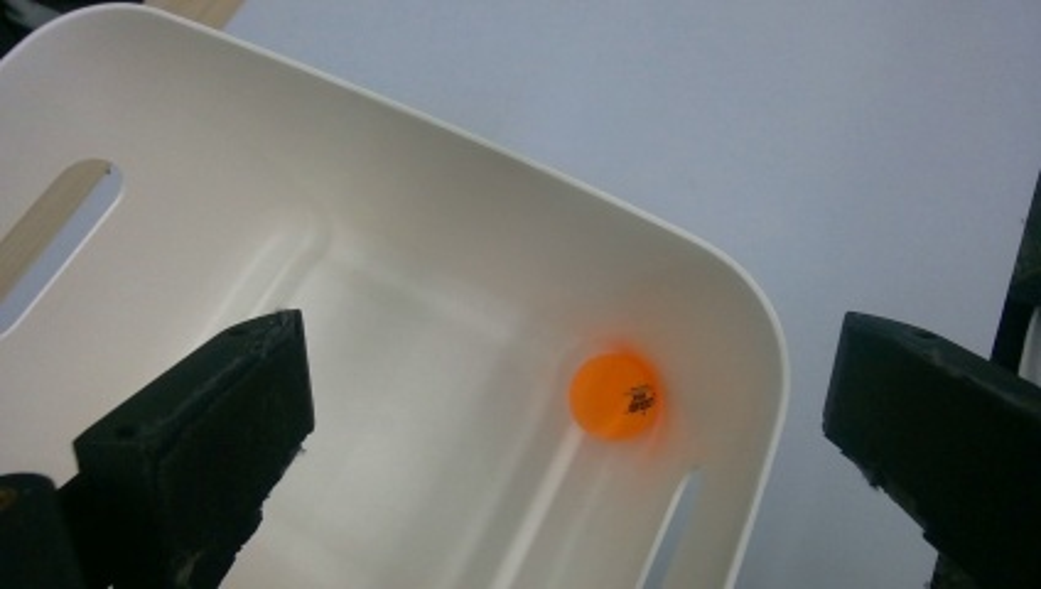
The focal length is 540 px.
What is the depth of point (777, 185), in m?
0.306
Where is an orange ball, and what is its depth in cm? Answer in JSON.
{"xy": [617, 396], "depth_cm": 26.2}
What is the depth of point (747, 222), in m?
0.301
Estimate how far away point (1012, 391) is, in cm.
6.3
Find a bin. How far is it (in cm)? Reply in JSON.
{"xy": [406, 197], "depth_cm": 21.9}
